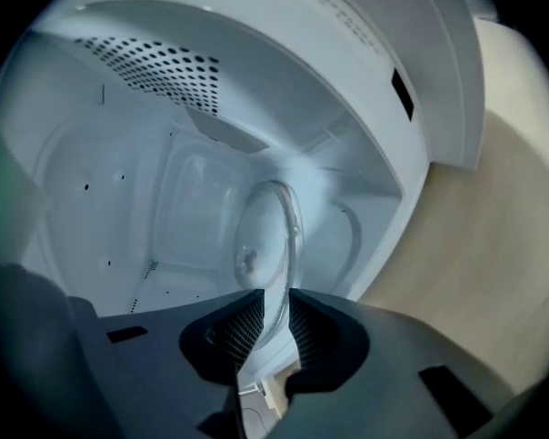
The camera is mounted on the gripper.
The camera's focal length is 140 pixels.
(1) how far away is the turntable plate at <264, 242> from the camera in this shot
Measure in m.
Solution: Maybe 0.190 metres.
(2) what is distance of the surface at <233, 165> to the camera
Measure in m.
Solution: 0.258 metres or so.
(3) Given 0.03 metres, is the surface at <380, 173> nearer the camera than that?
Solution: no
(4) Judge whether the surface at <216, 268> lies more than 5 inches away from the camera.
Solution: yes
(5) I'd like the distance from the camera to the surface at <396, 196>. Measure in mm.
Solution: Looks like 66 millimetres.
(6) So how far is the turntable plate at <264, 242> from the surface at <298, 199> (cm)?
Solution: The distance is about 7.9 centimetres.
